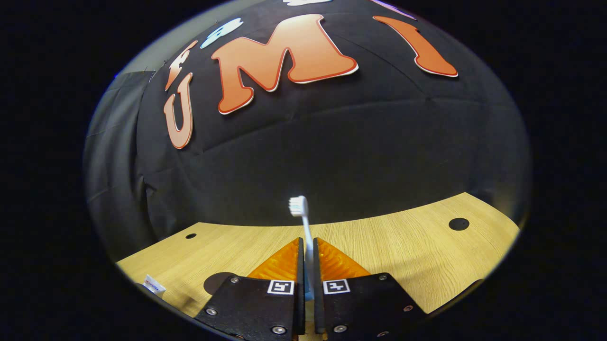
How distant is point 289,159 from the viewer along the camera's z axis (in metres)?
0.344

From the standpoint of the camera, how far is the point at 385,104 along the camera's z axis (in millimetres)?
243

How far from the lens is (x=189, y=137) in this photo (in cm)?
39.3

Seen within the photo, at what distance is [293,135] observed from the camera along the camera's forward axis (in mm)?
318

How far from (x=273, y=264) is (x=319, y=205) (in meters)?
0.290

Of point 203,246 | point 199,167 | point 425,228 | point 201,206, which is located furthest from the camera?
point 201,206

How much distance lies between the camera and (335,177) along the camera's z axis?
0.332m

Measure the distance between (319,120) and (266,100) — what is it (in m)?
0.133

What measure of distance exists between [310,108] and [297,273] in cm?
30.7

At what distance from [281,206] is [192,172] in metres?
0.386

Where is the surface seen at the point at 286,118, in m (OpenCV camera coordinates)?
(-0.040, -0.138, 0.305)

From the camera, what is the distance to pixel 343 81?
0.244 m

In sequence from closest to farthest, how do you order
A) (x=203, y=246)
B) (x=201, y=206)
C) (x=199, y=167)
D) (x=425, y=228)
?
(x=425, y=228) → (x=203, y=246) → (x=199, y=167) → (x=201, y=206)

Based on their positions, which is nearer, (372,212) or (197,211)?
(372,212)

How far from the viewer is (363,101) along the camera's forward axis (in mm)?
252

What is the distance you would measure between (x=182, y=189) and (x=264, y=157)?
474mm

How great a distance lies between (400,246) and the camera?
21.2 centimetres

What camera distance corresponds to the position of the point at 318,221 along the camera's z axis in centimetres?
39.5

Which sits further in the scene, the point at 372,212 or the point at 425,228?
the point at 372,212

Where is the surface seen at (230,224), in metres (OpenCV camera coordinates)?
(-0.287, 0.218, 0.514)

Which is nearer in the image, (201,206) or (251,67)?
(251,67)

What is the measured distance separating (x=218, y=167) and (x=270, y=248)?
30.4cm

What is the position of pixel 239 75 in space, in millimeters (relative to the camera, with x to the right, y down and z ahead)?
(-164, -286, 278)
